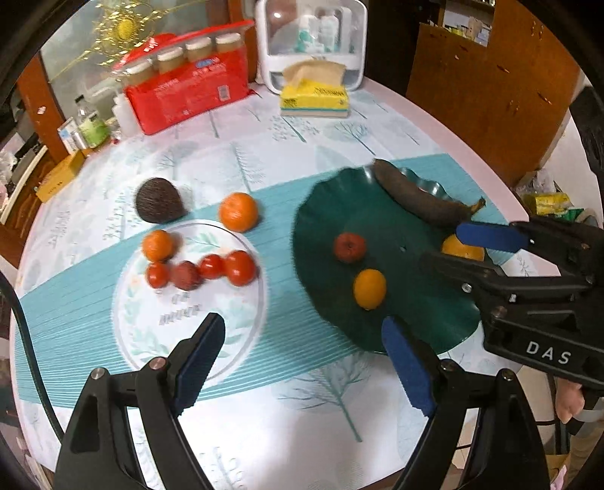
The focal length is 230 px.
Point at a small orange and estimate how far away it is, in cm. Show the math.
Position in the image: (238, 211)
Endpoints: (238, 192), (238, 232)
Size in the image = 232 - 192 = 40 px
True size ≈ 4.5 cm
Distance = focal length × true size / size in the image = 230 × 4.5 / 40 = 25.9 cm
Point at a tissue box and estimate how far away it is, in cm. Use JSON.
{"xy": [311, 99], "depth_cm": 37.3}
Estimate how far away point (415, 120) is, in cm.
42.2
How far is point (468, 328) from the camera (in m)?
0.18
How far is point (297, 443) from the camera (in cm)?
15.5
